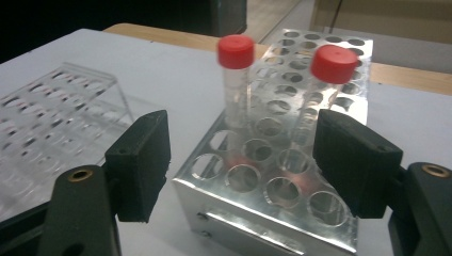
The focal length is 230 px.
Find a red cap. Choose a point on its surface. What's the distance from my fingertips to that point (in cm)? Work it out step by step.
Where the fingertips would meet: pixel (244, 141), depth ≈ 11.2 cm
Red cap: pixel (236, 45), depth ≈ 12.4 cm
Forward = object depth - fingertip depth = 12.4 - 11.2 = 1.2 cm
Right of the fingertips ≈ -0.3 cm
Down from the fingertips ≈ -5.1 cm
Straight-line distance = sqrt(forward^2 + right^2 + down^2) = sqrt(1.2^2 + (-0.3)^2 + (-5.1)^2) = 5.2 cm
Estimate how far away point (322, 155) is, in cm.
9.6
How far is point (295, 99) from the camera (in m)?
0.187
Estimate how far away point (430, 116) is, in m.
0.275
